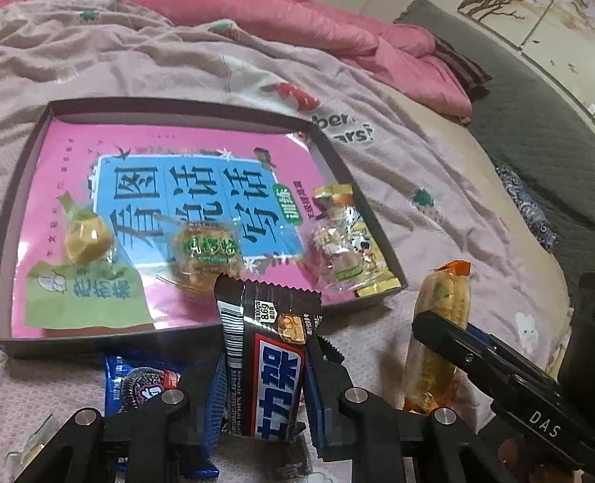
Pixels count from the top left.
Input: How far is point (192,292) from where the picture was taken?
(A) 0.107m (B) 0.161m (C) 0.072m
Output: B
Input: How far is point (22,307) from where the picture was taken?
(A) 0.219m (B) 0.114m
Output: B
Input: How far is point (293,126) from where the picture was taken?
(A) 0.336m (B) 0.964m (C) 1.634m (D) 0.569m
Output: A
